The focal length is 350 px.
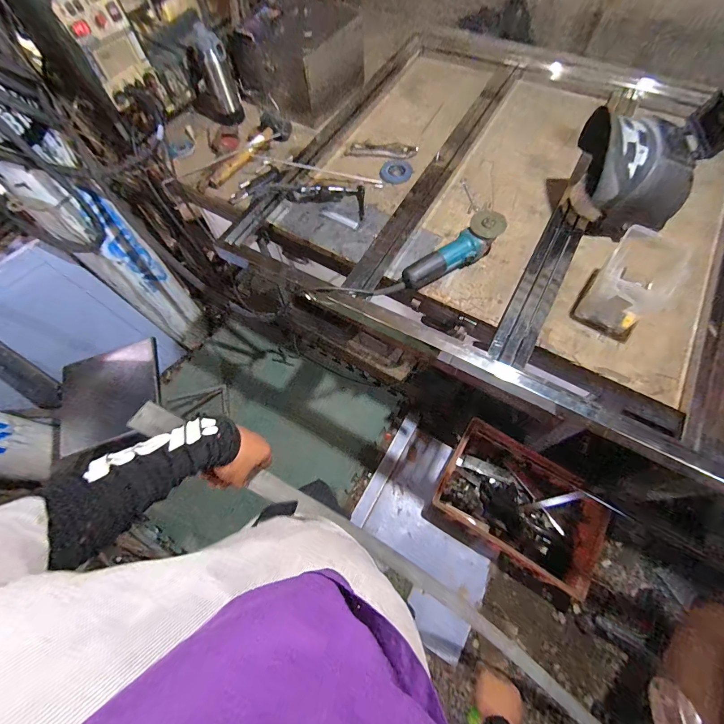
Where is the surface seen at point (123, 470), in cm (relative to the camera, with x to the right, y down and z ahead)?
(-26.9, 12.2, 40.0)

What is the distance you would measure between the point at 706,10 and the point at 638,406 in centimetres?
165.6

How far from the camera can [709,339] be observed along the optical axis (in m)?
0.753

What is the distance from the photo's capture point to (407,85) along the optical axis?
1238mm

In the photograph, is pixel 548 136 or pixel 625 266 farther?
pixel 548 136

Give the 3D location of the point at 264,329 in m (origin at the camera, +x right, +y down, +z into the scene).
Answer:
(-0.470, -0.158, 1.701)

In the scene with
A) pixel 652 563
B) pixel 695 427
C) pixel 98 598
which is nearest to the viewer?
pixel 98 598

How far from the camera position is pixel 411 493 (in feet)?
4.714

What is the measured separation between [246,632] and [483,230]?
0.902 m

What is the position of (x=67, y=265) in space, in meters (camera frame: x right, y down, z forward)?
(-0.983, -0.323, 1.185)

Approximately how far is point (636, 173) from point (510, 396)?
2.605ft

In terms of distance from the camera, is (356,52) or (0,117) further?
(356,52)

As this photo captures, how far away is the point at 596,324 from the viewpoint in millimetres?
804

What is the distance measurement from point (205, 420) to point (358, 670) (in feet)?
1.072

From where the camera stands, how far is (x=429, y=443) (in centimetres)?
150.9

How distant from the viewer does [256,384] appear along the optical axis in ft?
5.446

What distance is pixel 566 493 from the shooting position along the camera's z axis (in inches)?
51.40

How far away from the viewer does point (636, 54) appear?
59.59 inches

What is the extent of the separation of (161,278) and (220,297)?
16.57 inches

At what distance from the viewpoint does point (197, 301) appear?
69.83 inches

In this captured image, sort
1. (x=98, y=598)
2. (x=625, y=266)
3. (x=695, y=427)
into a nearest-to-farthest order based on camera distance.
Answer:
(x=98, y=598)
(x=695, y=427)
(x=625, y=266)

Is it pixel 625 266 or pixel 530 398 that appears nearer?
pixel 625 266

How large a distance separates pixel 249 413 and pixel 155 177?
97.1 cm
